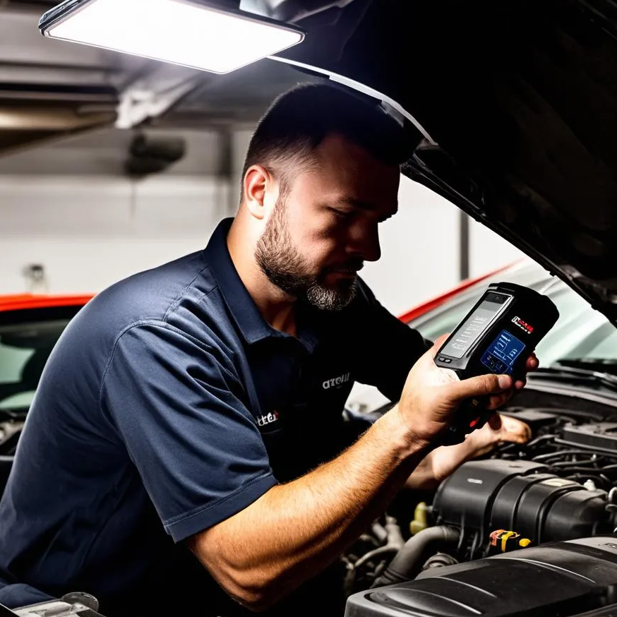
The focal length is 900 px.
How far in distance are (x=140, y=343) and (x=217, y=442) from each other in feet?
0.61

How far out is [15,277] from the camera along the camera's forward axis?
743 centimetres

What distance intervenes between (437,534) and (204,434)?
24.0 inches

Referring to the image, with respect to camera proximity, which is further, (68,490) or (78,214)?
(78,214)

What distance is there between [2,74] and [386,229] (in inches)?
117

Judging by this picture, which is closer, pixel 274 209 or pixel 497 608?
pixel 497 608

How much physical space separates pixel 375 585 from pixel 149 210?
6644 mm

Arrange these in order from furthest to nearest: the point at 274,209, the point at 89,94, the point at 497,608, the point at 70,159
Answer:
the point at 70,159
the point at 89,94
the point at 274,209
the point at 497,608

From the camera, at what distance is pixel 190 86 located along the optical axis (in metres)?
5.64

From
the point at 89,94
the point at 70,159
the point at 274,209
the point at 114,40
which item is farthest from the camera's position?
the point at 70,159

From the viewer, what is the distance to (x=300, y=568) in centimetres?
128

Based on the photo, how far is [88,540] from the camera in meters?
1.50

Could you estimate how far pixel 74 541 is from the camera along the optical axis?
4.99 ft

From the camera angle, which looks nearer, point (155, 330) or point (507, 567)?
point (507, 567)

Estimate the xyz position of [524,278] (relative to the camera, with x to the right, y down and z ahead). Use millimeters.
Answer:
(563, -78, 2356)

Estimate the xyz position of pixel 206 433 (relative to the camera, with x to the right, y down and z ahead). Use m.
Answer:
(-0.15, 0.18, 1.29)

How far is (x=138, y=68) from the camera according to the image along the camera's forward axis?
18.8 feet

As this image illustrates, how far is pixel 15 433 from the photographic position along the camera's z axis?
2.34 metres

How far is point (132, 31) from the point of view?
44.4 inches

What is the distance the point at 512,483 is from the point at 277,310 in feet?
1.77

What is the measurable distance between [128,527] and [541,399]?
108 cm

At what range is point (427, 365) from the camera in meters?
1.21

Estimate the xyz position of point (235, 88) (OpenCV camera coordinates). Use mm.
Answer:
(-478, -1436, 5879)
